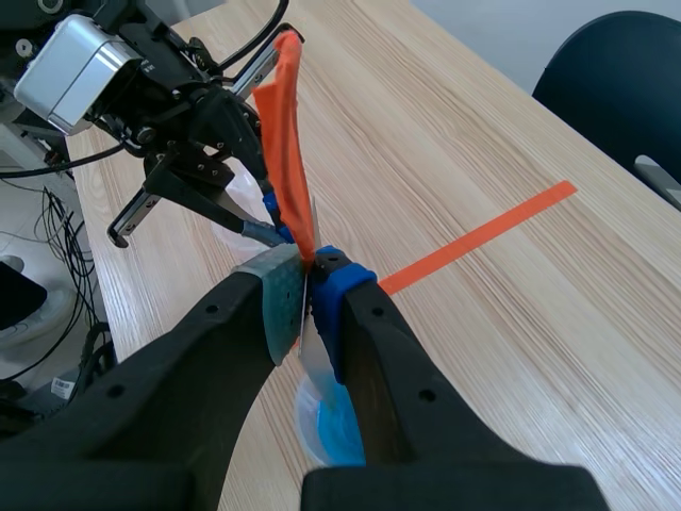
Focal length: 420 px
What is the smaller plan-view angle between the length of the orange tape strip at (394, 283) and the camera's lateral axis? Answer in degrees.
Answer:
27°
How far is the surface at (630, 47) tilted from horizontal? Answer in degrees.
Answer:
59°
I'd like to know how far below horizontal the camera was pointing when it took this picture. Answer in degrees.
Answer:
59°
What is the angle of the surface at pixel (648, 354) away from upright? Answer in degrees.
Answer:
90°
